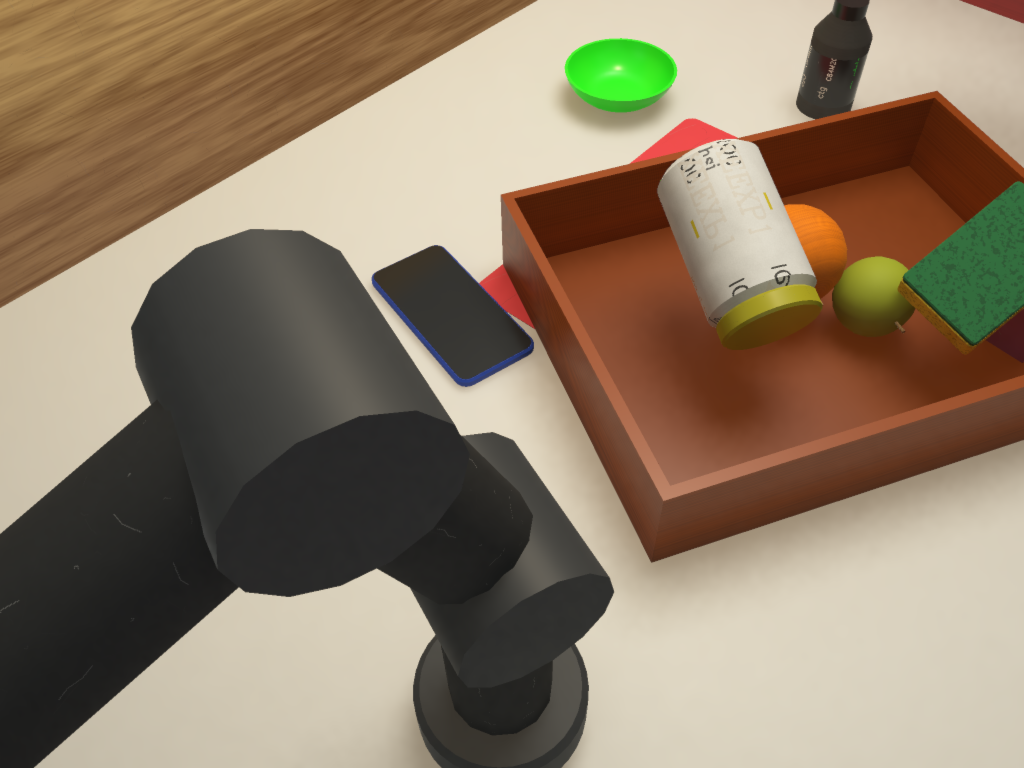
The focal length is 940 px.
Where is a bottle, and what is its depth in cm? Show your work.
Pixel: (835, 60)
Endpoints: (808, 51), (864, 65)
Span in pixels = √((864 - 808)² + (65 - 51)²) = 58 px
Physical span ≈ 5.3 cm
Distance from the camera = focal length × physical span / span in pixels = 940 × 5.3 / 58 = 85.9 cm
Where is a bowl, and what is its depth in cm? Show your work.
Pixel: (620, 74)
Endpoints: (566, 75), (676, 75)
Span in pixels = 676 - 566 = 110 px
Physical span ≈ 10.8 cm
Distance from the camera = focal length × physical span / span in pixels = 940 × 10.8 / 110 = 92.3 cm
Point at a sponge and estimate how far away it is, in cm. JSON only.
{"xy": [973, 274], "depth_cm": 64.8}
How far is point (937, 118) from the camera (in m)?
0.81
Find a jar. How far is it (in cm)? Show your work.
Pixel: (739, 244)
Endpoints: (700, 146), (777, 339)
Span in pixels = √((777 - 700)² + (339 - 146)²) = 208 px
Physical span ≈ 14.3 cm
Distance from the camera = focal length × physical span / span in pixels = 940 × 14.3 / 208 = 64.6 cm
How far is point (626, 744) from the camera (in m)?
0.54
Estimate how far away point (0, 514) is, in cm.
64.8
